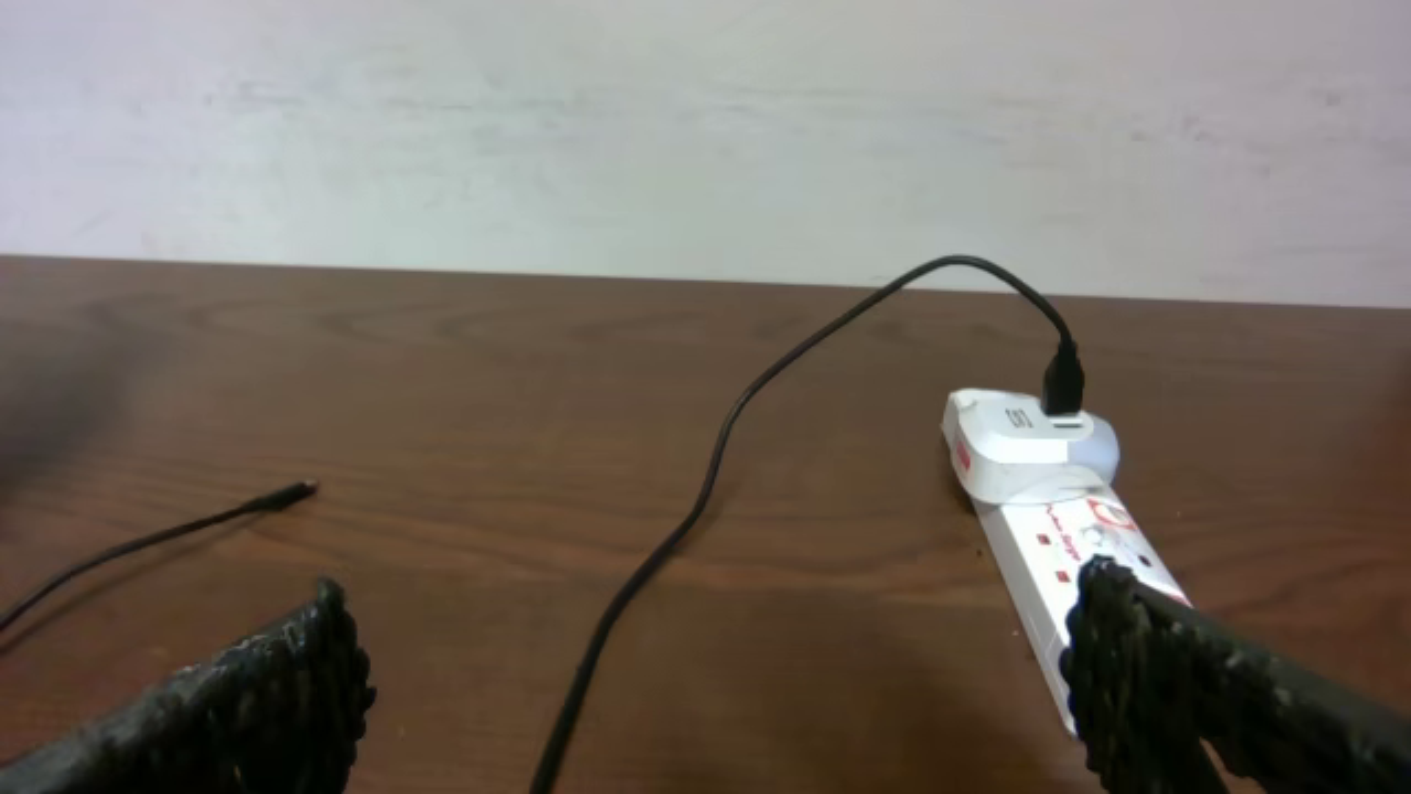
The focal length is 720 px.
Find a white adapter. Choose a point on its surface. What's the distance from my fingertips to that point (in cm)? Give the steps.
Where the fingertips would meet: pixel (697, 656), depth ≈ 9.5 cm
White adapter: pixel (1030, 459), depth ≈ 32.2 cm
Forward = object depth - fingertip depth = 32.2 - 9.5 = 22.7 cm
Right of the fingertips ≈ 15.0 cm
Down from the fingertips ≈ -0.5 cm
Total distance = √(forward² + right² + down²) = √(22.7² + 15.0² + (-0.5)²) = 27.2 cm
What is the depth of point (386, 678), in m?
0.282
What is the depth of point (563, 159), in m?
0.578
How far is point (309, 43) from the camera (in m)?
0.543
